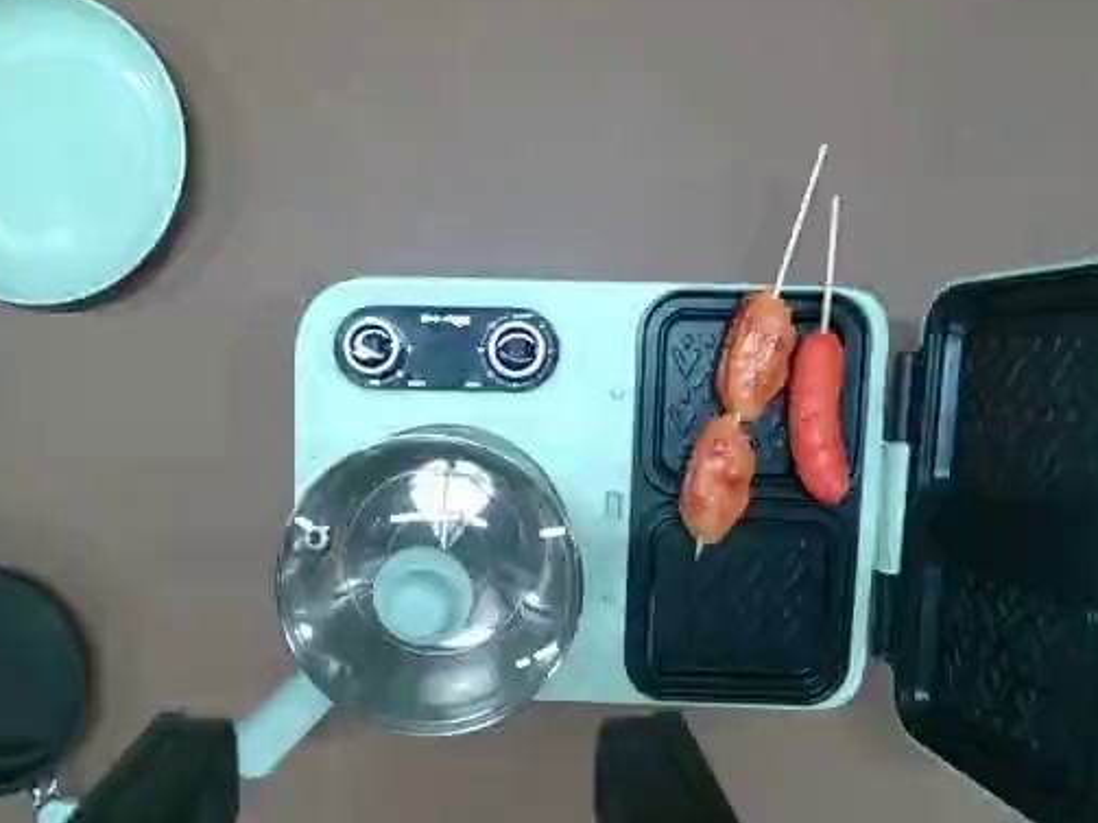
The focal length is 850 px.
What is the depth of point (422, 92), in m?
0.544
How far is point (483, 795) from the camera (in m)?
0.588
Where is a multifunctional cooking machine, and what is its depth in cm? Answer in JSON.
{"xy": [612, 479], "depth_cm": 51.0}
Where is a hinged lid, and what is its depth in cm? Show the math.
Position in the image: (1035, 544)
Edge pixels: (1029, 273), (1029, 817)
Apparent size = 817 - 273 = 544 px
Real size ≈ 25.4 cm
Distance = focal length * real size / apparent size = 850 * 25.4 / 544 = 39.7 cm
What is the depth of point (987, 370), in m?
0.425
